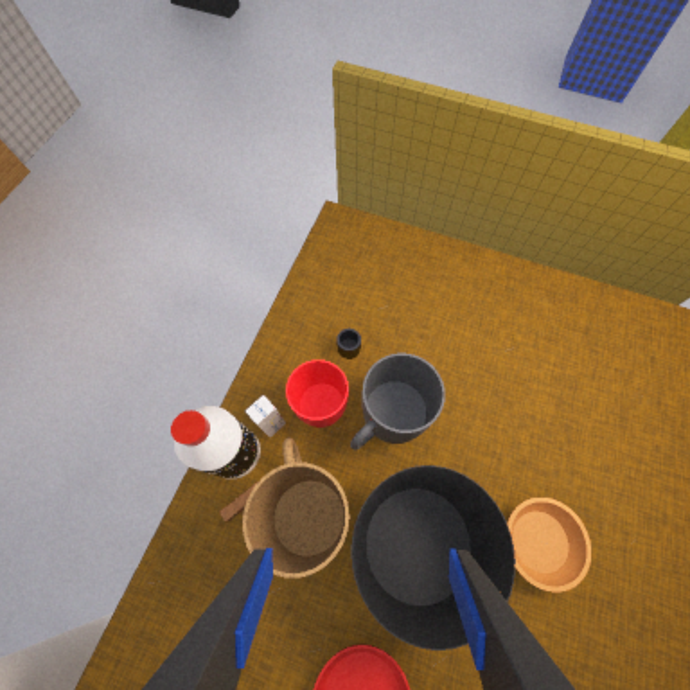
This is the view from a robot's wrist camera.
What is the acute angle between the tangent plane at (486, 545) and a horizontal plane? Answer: 78°
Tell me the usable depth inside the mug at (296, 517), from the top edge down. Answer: 12 centimetres
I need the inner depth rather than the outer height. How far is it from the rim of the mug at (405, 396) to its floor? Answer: 9 centimetres
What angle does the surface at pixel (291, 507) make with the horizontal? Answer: 0°
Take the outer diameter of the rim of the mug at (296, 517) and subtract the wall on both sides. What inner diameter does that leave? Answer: 9 centimetres
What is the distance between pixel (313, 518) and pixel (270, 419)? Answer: 12 centimetres
